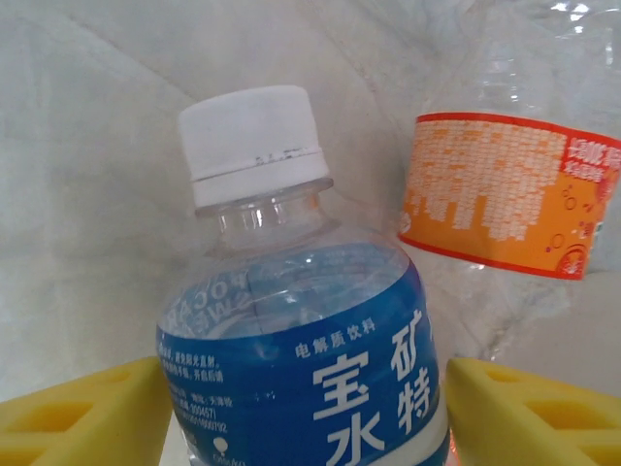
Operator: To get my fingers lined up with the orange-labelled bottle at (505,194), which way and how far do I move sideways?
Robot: right by 54 millimeters
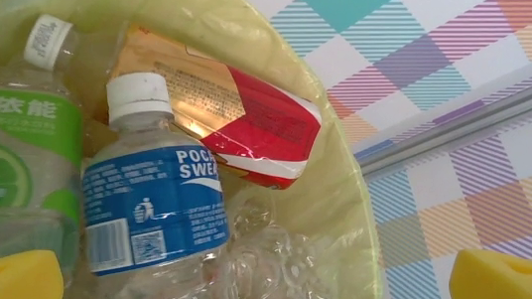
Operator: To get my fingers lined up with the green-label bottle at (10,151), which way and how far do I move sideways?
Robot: left by 100 millimeters
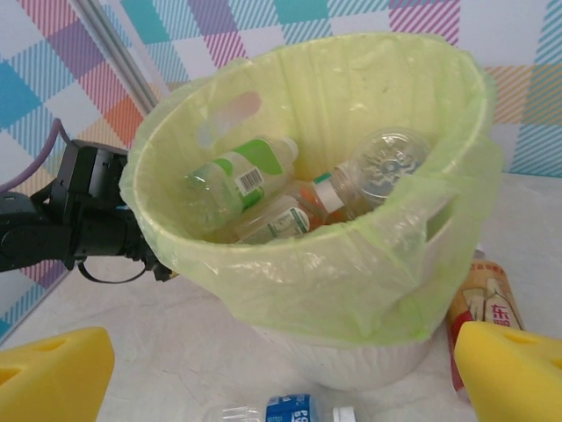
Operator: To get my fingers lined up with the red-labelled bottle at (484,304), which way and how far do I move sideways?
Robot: right by 212 millimeters
